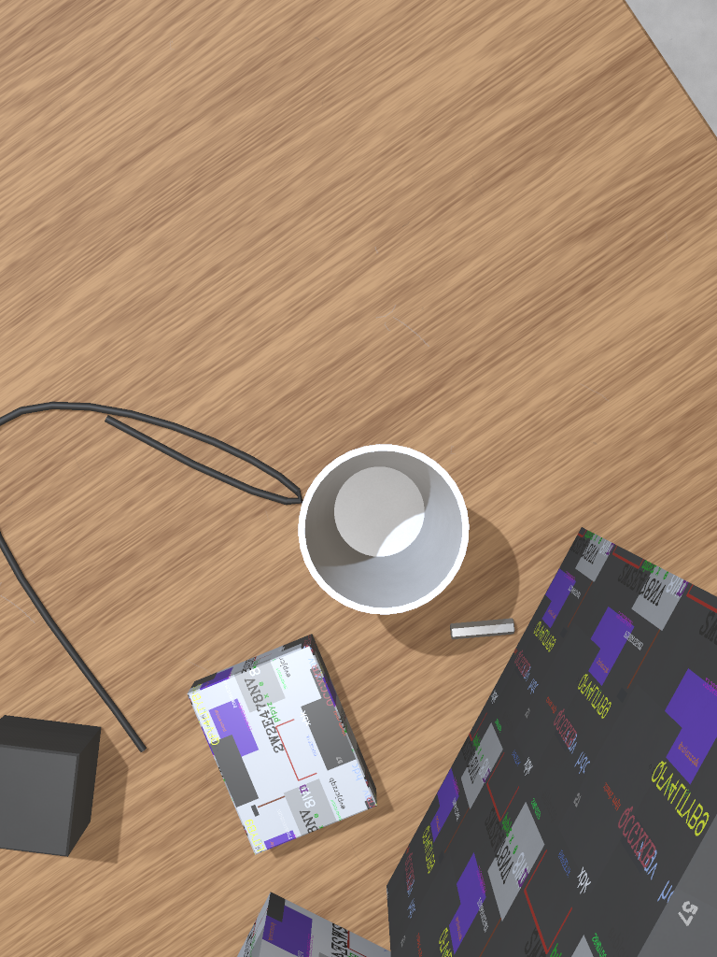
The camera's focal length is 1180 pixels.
The box near 283,744 is how far from the camera?
Answer:
The distance from the camera to the box near 283,744 is 60.3 centimetres.
Estimate the camera's range to the spot at pixel 706,918.
Answer:
The camera sees the spot at pixel 706,918 at a depth of 31.4 centimetres.
What is the true 3D distance from the box near 283,744 to the cup near 383,529?
Answer:
Taking depth into account, the box near 283,744 and the cup near 383,529 are 12.2 centimetres apart.
need distance the spot at pixel 706,918 to the spot at pixel 667,646
Answer:
The spot at pixel 667,646 lies at a distance from the spot at pixel 706,918 of about 11.6 centimetres.
Check whether the distance from the camera to the cup near 383,529 exceeds 90 centimetres. (Y/N)
Answer:
N
Okay, the spot at pixel 667,646 versus the spot at pixel 291,646: which one's closer to the camera?
Answer:
Of the spot at pixel 667,646 and the spot at pixel 291,646, the shallower in depth is the spot at pixel 667,646.
